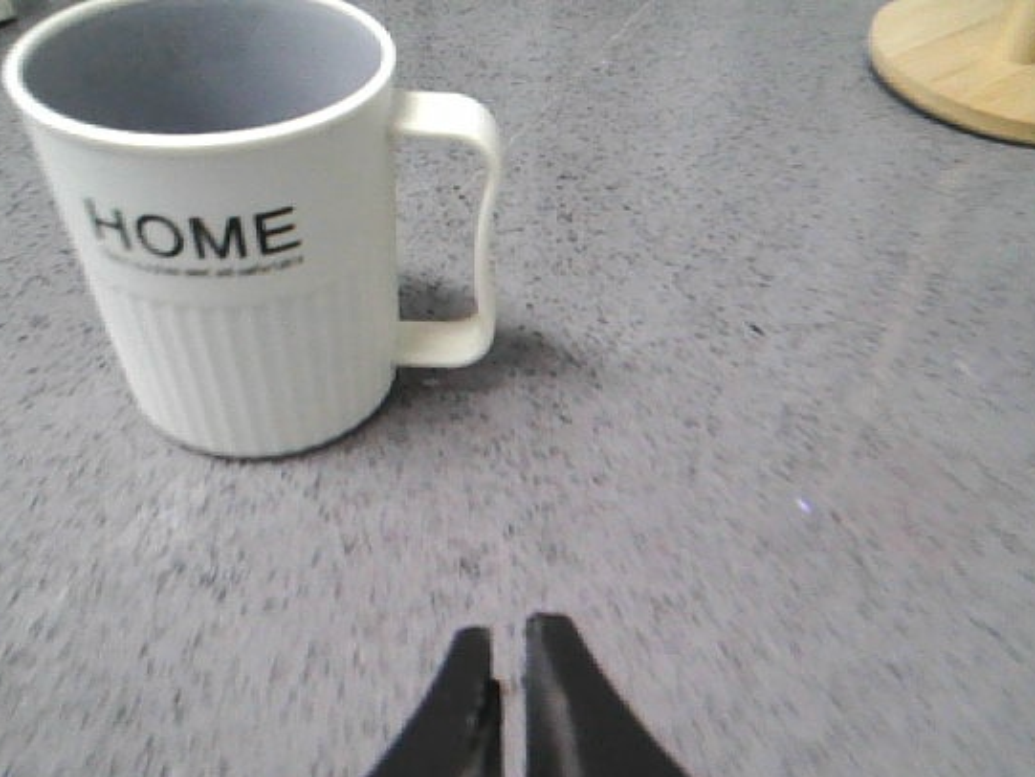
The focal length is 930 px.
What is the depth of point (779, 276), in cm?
32.2
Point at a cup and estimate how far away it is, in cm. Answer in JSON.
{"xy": [169, 163], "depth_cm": 17.1}
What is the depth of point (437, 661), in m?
0.21
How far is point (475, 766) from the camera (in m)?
0.08
